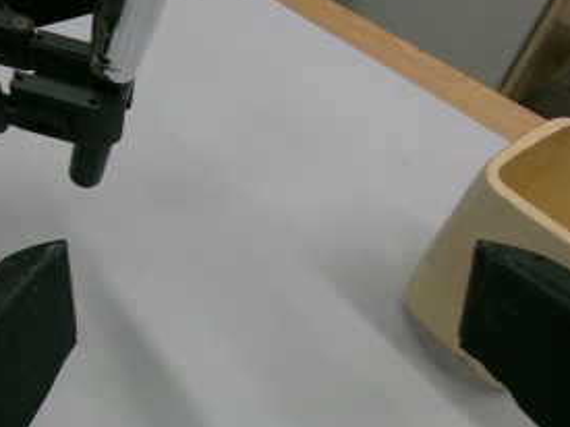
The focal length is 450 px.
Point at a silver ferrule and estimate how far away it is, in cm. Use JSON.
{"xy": [129, 9], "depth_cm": 13.5}
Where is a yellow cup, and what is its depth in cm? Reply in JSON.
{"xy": [564, 197], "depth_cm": 23.7}
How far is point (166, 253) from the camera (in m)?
0.29
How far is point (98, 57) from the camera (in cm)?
15.2
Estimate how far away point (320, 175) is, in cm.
34.5
